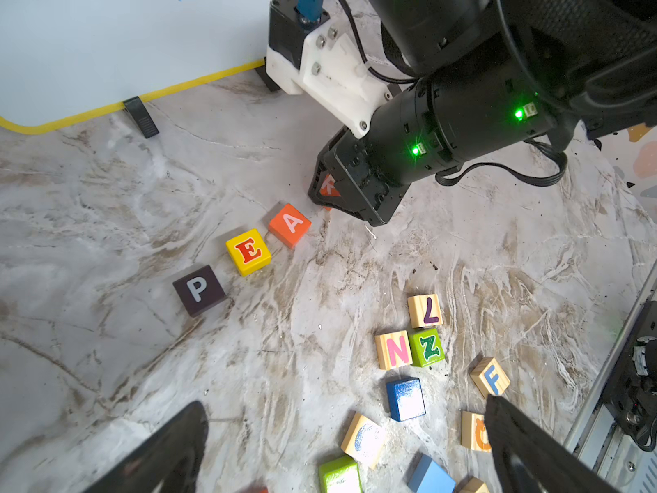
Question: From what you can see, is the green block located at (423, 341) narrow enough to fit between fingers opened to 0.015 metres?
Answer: No

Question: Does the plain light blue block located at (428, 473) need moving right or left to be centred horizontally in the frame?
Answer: Left

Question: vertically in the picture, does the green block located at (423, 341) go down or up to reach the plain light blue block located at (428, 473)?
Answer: Down

